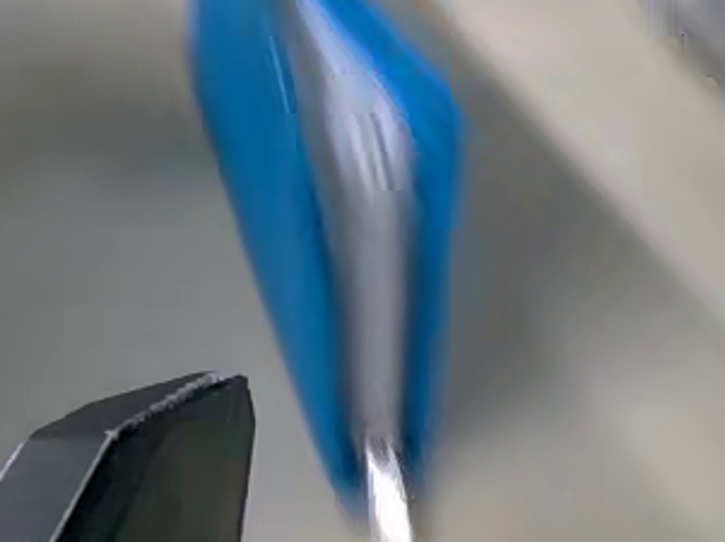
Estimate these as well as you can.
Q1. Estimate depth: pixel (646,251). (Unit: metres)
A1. About 0.244 metres.

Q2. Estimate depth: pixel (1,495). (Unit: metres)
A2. About 0.068 metres.

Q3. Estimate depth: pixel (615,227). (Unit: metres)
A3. About 0.252 metres.

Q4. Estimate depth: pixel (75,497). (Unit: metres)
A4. About 0.066 metres.

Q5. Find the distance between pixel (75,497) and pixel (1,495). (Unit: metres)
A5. 0.006 metres or so.

